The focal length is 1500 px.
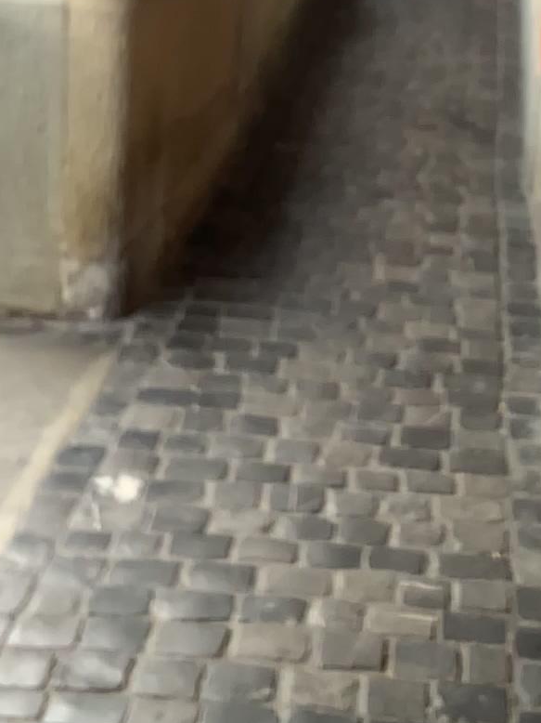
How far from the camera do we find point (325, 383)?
10.4 feet

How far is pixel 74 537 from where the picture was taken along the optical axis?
8.58ft

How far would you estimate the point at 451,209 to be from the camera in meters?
4.14

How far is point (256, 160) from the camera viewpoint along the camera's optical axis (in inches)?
181

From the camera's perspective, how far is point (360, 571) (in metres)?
2.52

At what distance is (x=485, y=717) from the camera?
2178 mm

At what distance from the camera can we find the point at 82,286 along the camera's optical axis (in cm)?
343

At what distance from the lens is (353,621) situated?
239cm

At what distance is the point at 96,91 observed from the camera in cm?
322

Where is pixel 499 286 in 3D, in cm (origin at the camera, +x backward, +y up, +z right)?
(-365, 18, 56)

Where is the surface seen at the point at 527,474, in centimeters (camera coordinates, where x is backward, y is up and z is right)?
(-283, -21, 48)
